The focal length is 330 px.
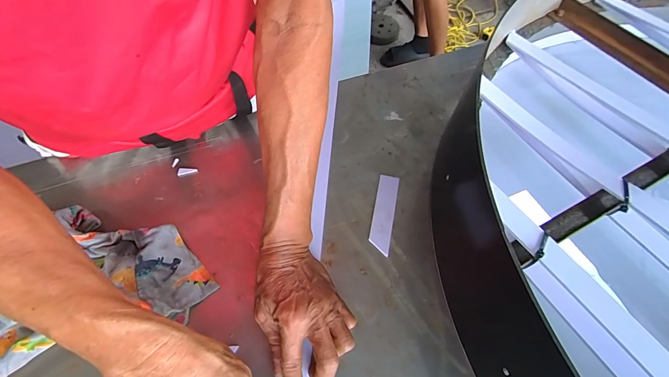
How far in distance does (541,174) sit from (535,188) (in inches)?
1.28

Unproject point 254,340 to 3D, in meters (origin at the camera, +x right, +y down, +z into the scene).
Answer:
(-0.090, 0.169, 0.362)

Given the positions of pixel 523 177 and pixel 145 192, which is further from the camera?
pixel 523 177

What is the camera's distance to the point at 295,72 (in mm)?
304

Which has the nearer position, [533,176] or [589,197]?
[589,197]

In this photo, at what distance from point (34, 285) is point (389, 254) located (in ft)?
1.089

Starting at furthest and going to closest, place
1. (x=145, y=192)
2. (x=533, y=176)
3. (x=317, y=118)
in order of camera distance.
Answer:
(x=533, y=176) → (x=145, y=192) → (x=317, y=118)

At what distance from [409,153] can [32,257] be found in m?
0.431

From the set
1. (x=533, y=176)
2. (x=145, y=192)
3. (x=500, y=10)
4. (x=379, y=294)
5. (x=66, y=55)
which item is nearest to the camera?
(x=66, y=55)

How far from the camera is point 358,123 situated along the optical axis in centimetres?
52.2

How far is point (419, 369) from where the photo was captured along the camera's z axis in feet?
1.132

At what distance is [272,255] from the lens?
345 millimetres

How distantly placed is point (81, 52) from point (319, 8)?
0.179 m

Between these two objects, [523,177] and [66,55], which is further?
[523,177]

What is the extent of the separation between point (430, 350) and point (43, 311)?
0.344 m

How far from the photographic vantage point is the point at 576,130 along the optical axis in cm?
51.0

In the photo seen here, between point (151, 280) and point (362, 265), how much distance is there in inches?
9.42

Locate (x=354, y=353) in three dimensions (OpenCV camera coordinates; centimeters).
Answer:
(2.1, 17.6, 34.9)

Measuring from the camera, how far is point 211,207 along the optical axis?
0.440 metres

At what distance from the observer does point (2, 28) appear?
0.573ft

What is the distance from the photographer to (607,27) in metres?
0.512

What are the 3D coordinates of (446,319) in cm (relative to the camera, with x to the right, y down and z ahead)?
(12.5, 14.6, 36.7)

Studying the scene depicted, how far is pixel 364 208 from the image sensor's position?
0.441 metres
